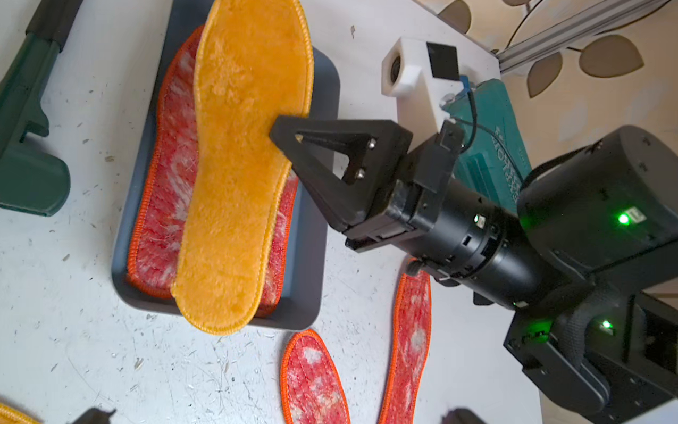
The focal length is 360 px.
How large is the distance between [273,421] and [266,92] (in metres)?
0.275

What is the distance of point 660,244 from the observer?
0.667 ft

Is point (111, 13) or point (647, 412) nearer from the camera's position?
point (647, 412)

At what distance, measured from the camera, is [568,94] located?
80.2cm

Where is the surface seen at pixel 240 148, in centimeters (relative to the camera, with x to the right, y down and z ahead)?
(-6.6, -3.9, 22.8)

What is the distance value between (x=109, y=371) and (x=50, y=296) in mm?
66

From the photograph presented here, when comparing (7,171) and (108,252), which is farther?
(108,252)

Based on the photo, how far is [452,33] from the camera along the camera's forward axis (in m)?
0.705

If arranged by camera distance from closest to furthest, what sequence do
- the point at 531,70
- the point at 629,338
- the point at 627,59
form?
the point at 629,338 → the point at 627,59 → the point at 531,70

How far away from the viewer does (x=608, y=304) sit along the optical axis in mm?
233

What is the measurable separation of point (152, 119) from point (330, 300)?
249 millimetres

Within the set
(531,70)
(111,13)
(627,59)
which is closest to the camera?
(111,13)

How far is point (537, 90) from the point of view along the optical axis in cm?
84.3

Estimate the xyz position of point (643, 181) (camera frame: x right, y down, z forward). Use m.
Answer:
(0.137, -0.013, 0.190)

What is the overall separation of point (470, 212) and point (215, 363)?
229 mm

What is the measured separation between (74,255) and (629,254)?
33.9 centimetres

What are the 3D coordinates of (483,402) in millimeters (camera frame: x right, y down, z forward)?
(213, 271, 576)

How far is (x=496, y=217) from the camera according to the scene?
0.800 feet

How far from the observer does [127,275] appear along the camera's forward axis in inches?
9.76

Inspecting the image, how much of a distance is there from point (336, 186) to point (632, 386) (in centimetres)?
19.7

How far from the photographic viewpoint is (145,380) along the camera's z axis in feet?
0.820

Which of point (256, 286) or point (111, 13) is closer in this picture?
point (256, 286)

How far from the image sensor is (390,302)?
46.6cm
